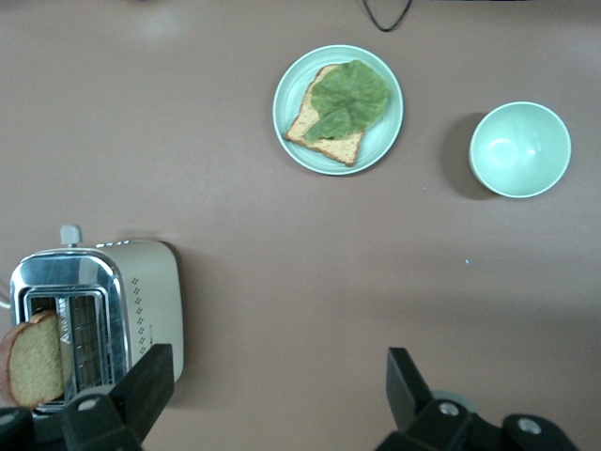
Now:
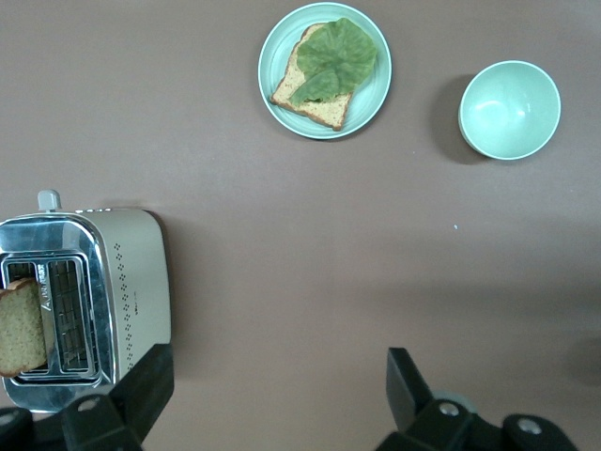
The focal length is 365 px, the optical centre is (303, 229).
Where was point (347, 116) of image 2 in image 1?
[360, 153]
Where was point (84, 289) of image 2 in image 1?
[103, 324]
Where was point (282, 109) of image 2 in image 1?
[296, 145]
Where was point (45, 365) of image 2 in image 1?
[62, 397]
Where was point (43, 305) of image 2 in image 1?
[63, 338]
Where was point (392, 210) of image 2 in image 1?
[404, 245]
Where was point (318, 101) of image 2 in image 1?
[331, 138]
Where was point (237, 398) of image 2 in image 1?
[247, 430]
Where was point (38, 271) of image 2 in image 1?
[59, 304]
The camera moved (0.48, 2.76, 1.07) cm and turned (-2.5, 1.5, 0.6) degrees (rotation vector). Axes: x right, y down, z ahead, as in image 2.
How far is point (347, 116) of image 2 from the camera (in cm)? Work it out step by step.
Same point in image 1: (360, 153)
Lens distortion: small
With the camera's turn undone = (360, 153) rotated by (2.5, -1.5, -0.6) degrees = (350, 136)
Shift in y = 136 - 116 = 20 px
Pixels from centre = 136 - 229 = -93 px
Depth = (focal length · move down - pixels from centre · move ahead) / shift = (365 · 2.76 - (-93) · 1.07) / 20 = (1007.4 - (-99.51)) / 20 = 1106.91 / 20 = 55.3 cm
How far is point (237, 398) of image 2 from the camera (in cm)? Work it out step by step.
Same point in image 1: (247, 430)
Lens distortion: small
With the camera's turn undone = (247, 430) rotated by (2.5, -1.5, -0.6) degrees = (241, 411)
Shift in y = 411 - 398 = 13 px
Pixels from centre = 411 - 229 = 182 px
Depth = (focal length · move down - pixels from centre · move ahead) / shift = (365 · 2.76 - 182 · 1.07) / 13 = (1007.4 - 194.74) / 13 = 812.66 / 13 = 62.5 cm
